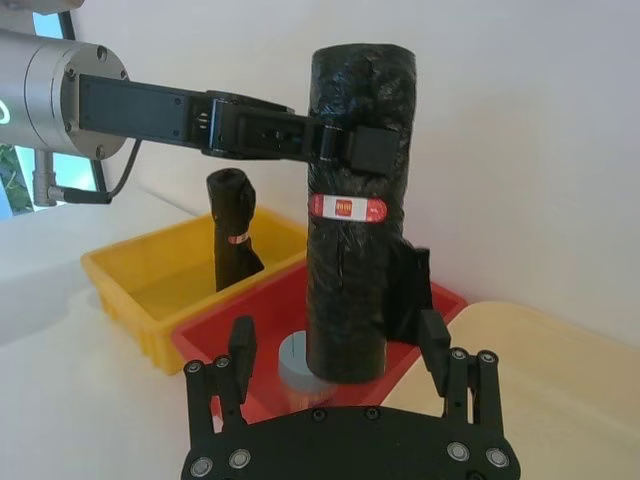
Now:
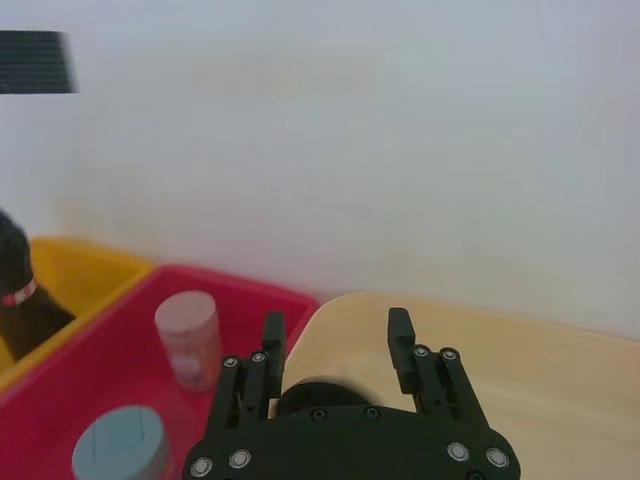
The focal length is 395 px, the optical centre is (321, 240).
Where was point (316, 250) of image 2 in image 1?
[474, 258]
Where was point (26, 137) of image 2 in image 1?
hidden
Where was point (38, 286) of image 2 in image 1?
[249, 237]
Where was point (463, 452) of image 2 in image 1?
on the gripper
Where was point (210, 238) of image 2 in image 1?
hidden
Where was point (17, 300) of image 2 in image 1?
[237, 241]
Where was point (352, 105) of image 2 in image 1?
[544, 136]
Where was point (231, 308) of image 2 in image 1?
hidden
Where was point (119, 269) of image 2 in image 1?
[300, 240]
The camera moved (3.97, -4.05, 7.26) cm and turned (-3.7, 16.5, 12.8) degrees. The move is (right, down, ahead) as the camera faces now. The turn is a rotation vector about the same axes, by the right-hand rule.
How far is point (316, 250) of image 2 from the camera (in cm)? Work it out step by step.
In image 1: (474, 258)
Lens distortion: small
With the camera's turn undone = (474, 258) rotated by (3.7, -16.5, -12.8) degrees = (352, 212)
Disparity in y = 212 - 250 = -38 px
Pixels from centre = 212 - 240 = -28 px
Depth = (focal length * move down - pixels from centre * move ahead) / disparity = (395 * (-4.05) - (-28) * 7.26) / (-38) = (-1599.75 - (-203.28)) / (-38) = -1396.47 / (-38) = 36.7 cm
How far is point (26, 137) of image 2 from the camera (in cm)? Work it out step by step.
In image 1: hidden, so can't triangulate
Estimated depth ≈ 40.6 cm
